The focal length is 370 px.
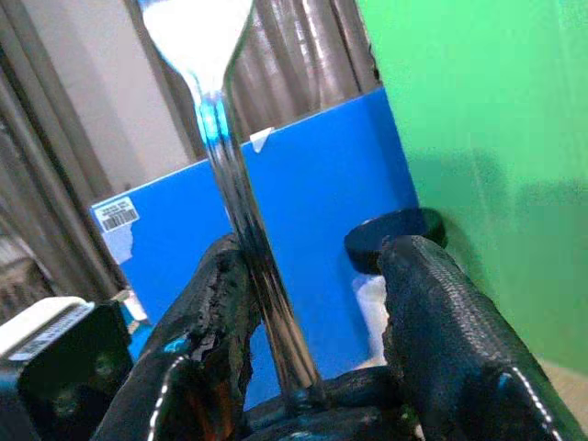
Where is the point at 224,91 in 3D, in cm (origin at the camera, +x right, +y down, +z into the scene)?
(-1.7, -3.0, 9.0)

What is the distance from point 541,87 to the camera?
9.81 inches

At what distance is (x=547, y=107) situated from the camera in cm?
25.1

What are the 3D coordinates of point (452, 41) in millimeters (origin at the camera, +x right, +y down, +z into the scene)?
(123, -137, 289)

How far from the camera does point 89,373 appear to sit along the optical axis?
0.130 meters

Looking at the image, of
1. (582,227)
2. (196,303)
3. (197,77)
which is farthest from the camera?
(582,227)

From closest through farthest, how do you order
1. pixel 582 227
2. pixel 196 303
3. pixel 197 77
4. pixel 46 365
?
pixel 196 303 < pixel 197 77 < pixel 46 365 < pixel 582 227

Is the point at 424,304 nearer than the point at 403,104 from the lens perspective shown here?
Yes

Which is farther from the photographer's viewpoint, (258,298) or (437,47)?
(437,47)

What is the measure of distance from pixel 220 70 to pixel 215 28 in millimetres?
12

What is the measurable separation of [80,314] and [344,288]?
1.076 ft

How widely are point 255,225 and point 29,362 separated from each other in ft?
0.281

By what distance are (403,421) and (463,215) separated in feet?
1.024

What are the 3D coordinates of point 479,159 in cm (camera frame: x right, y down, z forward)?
(15.6, -4.9, 31.4)

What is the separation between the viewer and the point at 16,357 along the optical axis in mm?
111

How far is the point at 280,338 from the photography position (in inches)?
3.40

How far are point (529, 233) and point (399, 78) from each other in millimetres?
180

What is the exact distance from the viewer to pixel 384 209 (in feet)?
1.453

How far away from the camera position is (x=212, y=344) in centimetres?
6.3

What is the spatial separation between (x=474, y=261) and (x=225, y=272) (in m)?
0.348

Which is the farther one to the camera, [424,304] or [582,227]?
[582,227]

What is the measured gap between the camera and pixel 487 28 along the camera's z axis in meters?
0.262

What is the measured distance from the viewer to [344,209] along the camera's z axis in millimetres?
430
